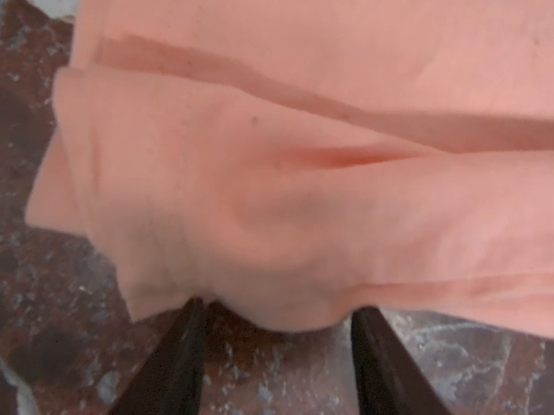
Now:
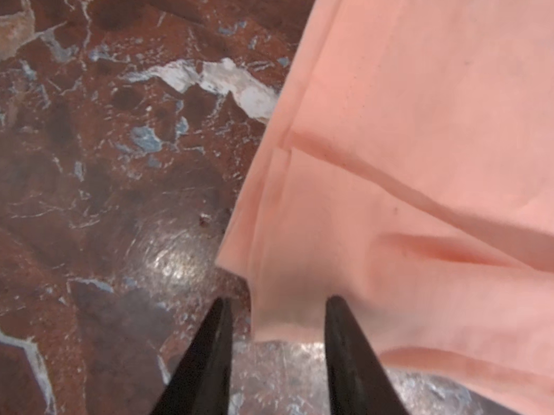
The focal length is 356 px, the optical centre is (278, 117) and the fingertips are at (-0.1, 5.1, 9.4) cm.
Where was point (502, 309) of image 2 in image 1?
[408, 214]
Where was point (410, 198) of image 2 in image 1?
[280, 95]
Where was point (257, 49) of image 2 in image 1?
out of view
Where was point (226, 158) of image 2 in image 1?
[29, 80]
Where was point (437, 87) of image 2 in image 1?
out of view
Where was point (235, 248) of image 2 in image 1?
[66, 199]
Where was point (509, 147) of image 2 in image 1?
[394, 7]
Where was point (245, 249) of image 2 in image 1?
[74, 203]
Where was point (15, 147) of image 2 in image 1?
out of view
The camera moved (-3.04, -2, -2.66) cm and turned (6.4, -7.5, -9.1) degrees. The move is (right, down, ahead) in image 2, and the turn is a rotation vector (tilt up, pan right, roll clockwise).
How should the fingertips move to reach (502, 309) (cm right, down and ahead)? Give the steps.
Match in image 1: (408, 214)
Lens distortion: small
Corrected for the turn = (408, 214) rotated by (-6.4, 7.5, 9.1) degrees = (448, 291)
Shift in x = 448 - 502 = -54 px
Pixels from centre = 448 - 278 = 170 px
Depth = (focal length × move right - pixels from centre × move ahead) / shift = (356 × (-3.04) - 170 × (-2.66)) / (-54) = (-1082.24 - (-452.2)) / (-54) = -630.04 / (-54) = 11.7 cm
Right of the camera ≈ 7.4 cm
Down from the camera ≈ 6.0 cm
From the fingertips = (right, down, depth) - fingertips = (7.4, 6.0, 11.7) - (-0.1, 5.1, 9.4) = (7.5, 0.9, 2.3) cm
Would the fingertips close on that exact spot? no
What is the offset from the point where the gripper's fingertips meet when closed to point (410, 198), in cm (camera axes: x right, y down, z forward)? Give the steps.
Match in image 1: (280, 95)
Lens distortion: small
Corrected for the turn = (280, 95) rotated by (-6.4, 7.5, 9.1) degrees = (327, 139)
Shift in x = 327 - 410 = -83 px
Pixels from centre = 327 - 278 = 49 px
Depth = (focal length × move right - pixels from centre × move ahead) / shift = (356 × (-3.04) - 49 × (-2.66)) / (-83) = (-1082.24 - (-130.34)) / (-83) = -951.9 / (-83) = 11.5 cm
Right of the camera ≈ 4.2 cm
Down from the camera ≈ 2.4 cm
From the fingertips = (right, down, depth) - fingertips = (4.2, 2.4, 11.5) - (-0.1, 5.1, 9.4) = (4.3, -2.7, 2.1) cm
Would the fingertips close on that exact spot? no
